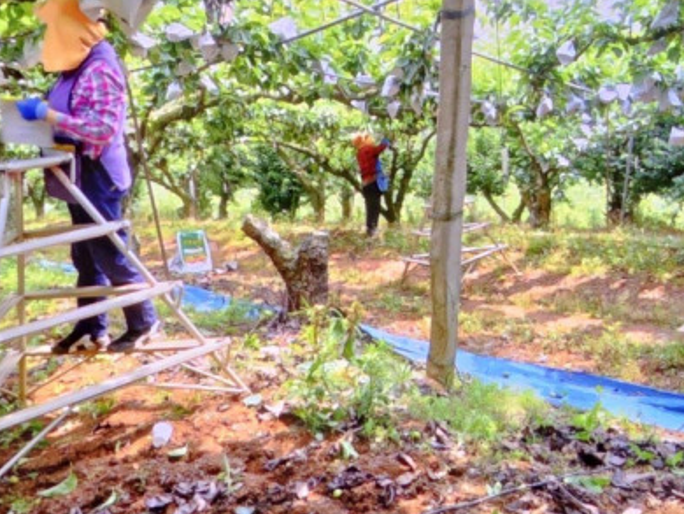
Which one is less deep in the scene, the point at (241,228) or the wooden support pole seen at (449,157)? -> wooden support pole seen at (449,157)
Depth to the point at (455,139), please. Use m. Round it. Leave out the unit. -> 2.9
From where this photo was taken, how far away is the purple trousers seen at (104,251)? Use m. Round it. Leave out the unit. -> 2.5
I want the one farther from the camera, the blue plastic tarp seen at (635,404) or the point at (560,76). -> point at (560,76)
